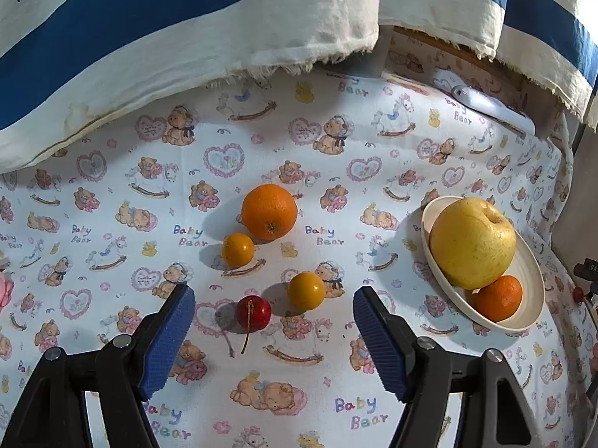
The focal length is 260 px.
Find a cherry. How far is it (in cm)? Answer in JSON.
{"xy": [253, 312], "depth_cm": 17.5}
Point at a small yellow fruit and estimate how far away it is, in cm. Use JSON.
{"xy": [306, 291], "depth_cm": 18.5}
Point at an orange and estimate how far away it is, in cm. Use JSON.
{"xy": [269, 212], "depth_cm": 22.3}
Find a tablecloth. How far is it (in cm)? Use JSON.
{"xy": [316, 404], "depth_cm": 14.2}
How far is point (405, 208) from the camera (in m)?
0.283
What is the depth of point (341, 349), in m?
0.173
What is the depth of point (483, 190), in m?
0.282
